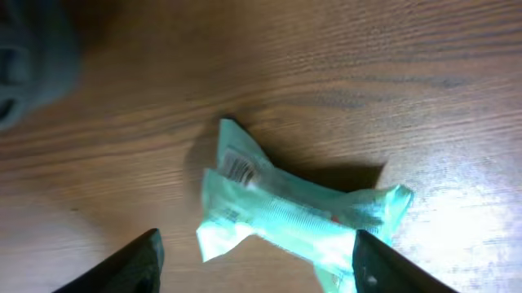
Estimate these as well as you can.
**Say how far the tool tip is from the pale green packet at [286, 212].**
approx. 4.5cm

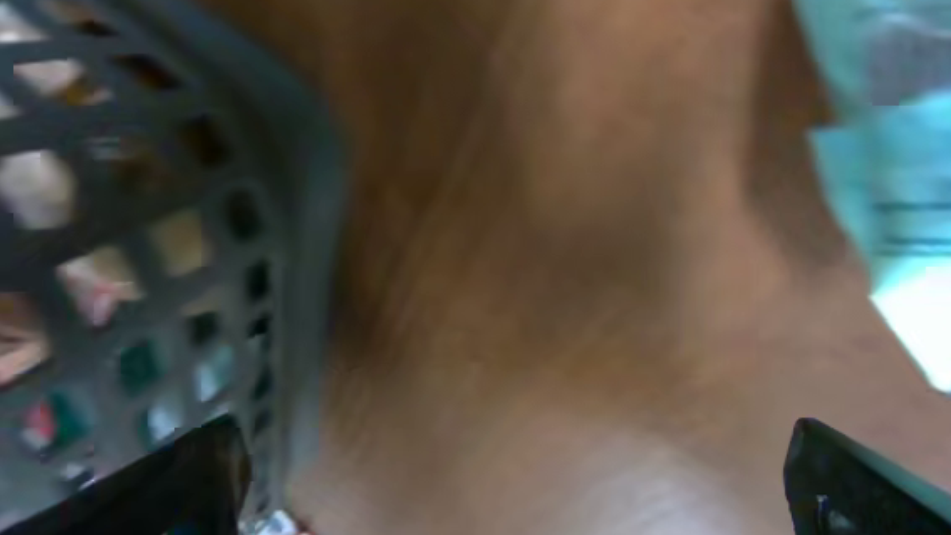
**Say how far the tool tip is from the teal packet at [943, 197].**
approx. 8.1cm

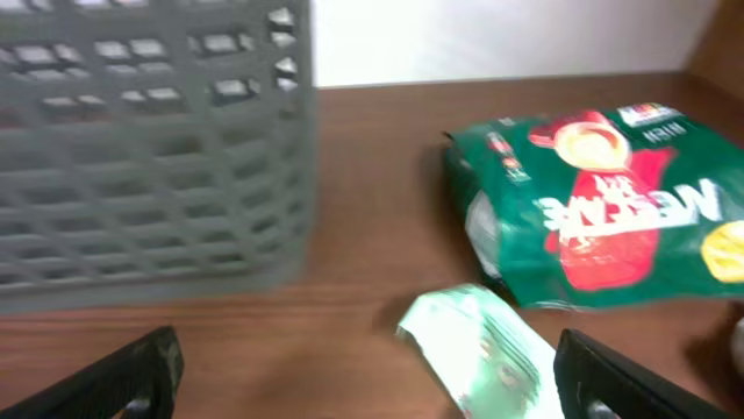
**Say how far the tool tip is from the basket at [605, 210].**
approx. 25.0cm

